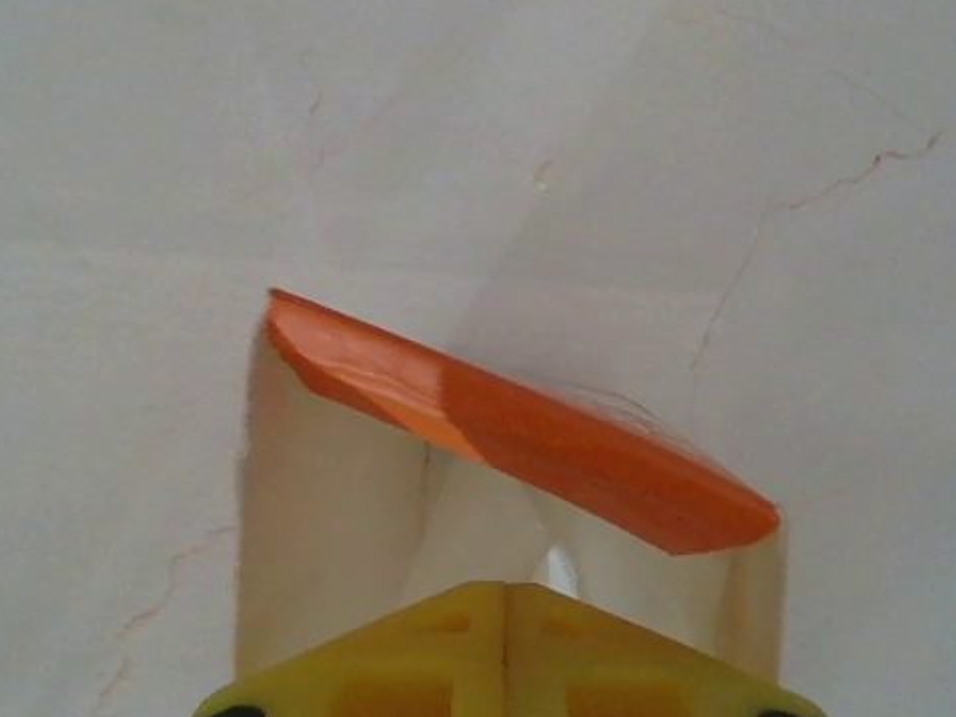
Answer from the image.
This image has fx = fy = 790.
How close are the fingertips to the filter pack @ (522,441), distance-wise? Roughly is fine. 3 centimeters
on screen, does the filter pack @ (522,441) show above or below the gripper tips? above
